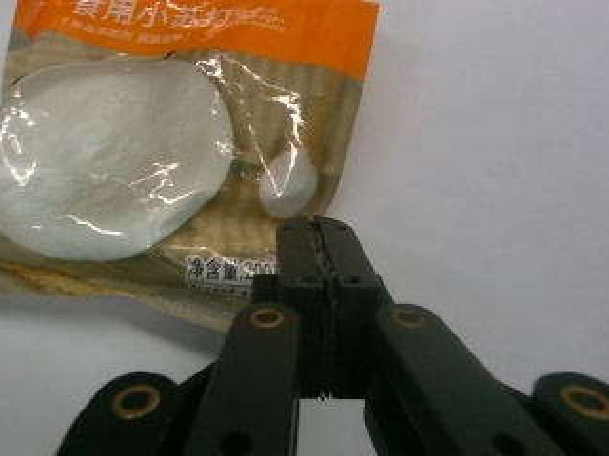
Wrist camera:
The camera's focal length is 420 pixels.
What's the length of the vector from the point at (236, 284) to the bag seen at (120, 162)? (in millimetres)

59 millimetres

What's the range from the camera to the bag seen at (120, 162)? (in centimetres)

14 centimetres

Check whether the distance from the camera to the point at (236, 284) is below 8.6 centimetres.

nope

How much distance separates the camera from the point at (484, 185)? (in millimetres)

177 millimetres

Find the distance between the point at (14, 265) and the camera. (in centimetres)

14 centimetres

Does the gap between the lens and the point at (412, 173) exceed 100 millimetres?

yep

